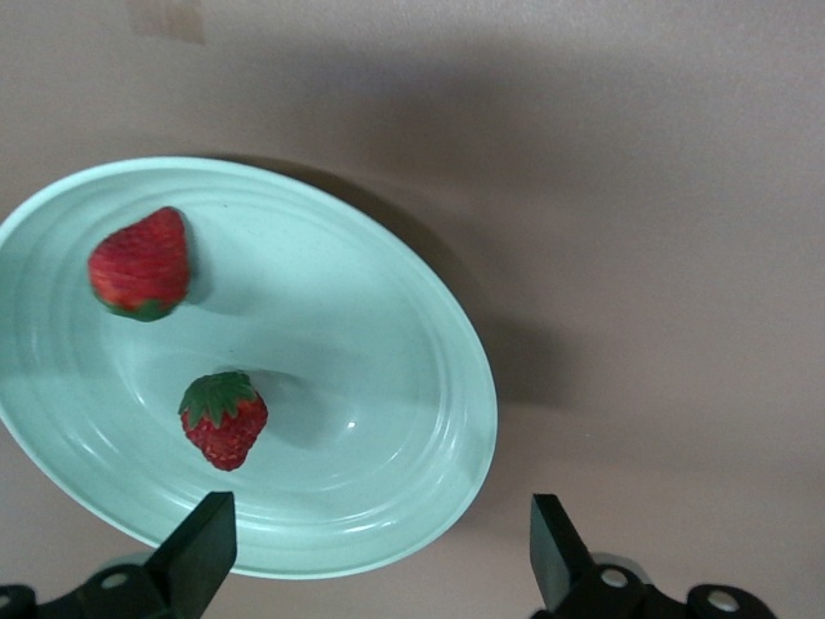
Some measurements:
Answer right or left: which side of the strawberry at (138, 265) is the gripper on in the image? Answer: right
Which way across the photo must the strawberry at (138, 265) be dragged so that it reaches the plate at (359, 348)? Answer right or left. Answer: right
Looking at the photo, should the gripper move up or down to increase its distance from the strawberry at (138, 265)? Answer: down
